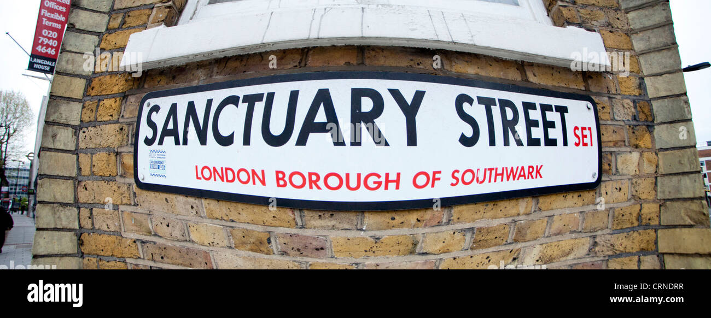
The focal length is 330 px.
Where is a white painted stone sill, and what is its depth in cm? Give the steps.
Pixel: (362, 33)
Opposite edges: (132, 37), (601, 37)
Apparent span = 601 − 132 = 469 px
True span ≈ 114.2 cm
Distance from the camera = focal length × true span ÷ apparent span = 330 × 114.2 ÷ 469 = 80.4 cm
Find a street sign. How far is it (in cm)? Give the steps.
Pixel: (365, 142)
Opposite edges: (137, 139), (599, 142)
Apparent span = √((599 − 137)² + (142 − 139)²) = 462 px
True span ≈ 109.5 cm
Distance from the camera = focal length × true span ÷ apparent span = 330 × 109.5 ÷ 462 = 78.2 cm
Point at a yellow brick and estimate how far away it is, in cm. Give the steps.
Pixel: (249, 213)
Opposite edges: (205, 207), (295, 220)
Apparent span = √((295 − 205)² + (220 − 207)²) = 91 px
True span ≈ 22.2 cm
Distance from the camera = focal length × true span ÷ apparent span = 330 × 22.2 ÷ 91 = 80.5 cm
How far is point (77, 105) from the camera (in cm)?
97.1
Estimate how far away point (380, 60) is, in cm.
81.9
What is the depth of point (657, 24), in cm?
104.1
